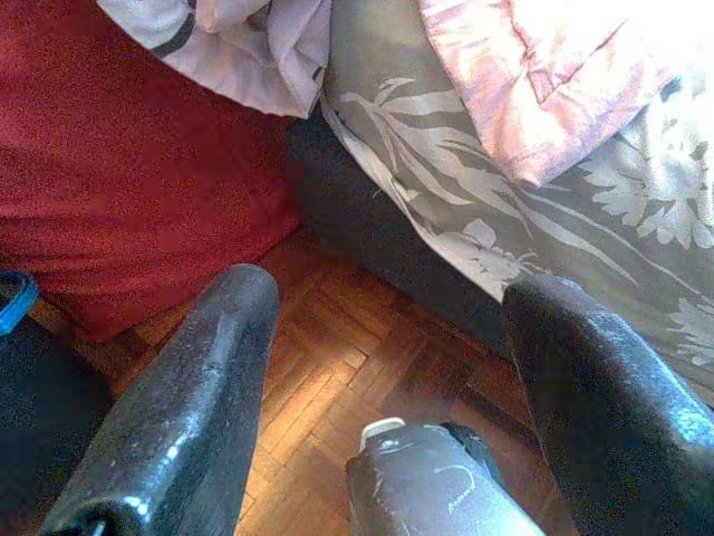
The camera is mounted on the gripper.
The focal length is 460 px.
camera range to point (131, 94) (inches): 16.7
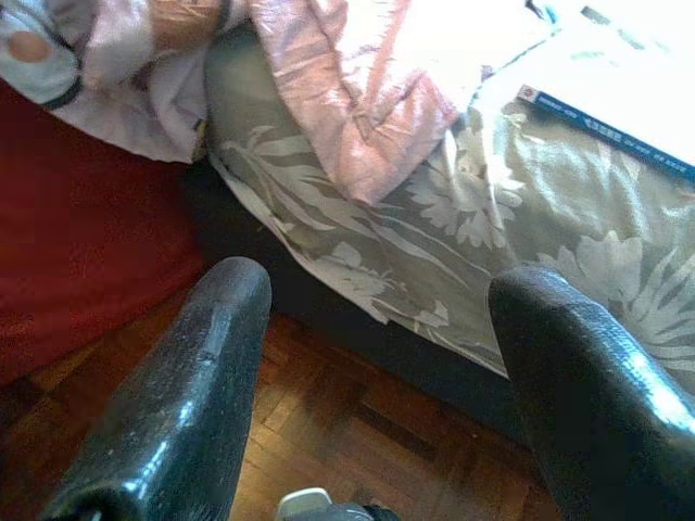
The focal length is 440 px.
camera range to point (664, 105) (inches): 14.1
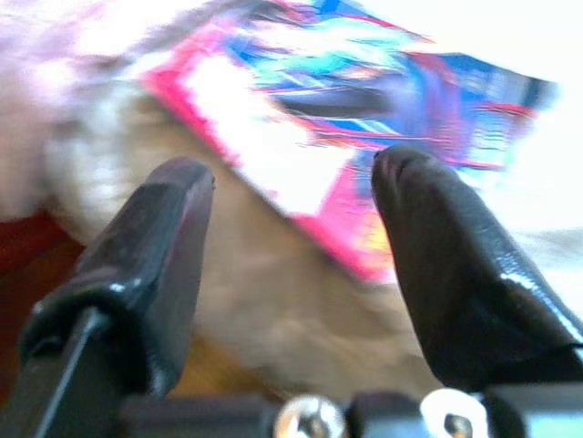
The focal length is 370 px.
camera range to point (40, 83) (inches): 9.6
